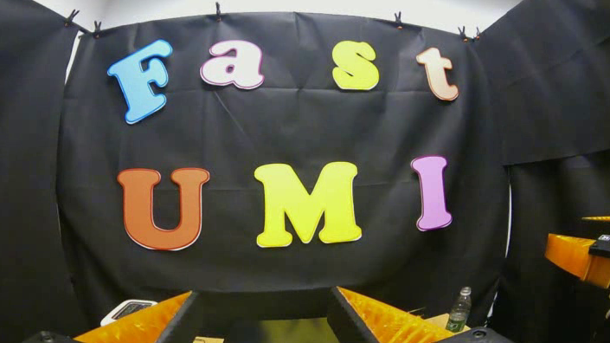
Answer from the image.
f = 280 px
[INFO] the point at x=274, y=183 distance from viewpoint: 80.4 cm.
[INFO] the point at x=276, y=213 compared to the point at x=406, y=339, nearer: The point at x=406, y=339.
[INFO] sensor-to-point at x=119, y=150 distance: 73.0 cm.
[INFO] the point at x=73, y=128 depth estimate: 67.3 cm.
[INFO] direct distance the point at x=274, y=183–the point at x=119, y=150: 51.3 cm.
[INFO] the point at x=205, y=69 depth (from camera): 82.4 cm.
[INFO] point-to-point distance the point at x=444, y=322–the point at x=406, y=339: 88.9 cm.
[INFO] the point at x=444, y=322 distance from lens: 69.2 cm.
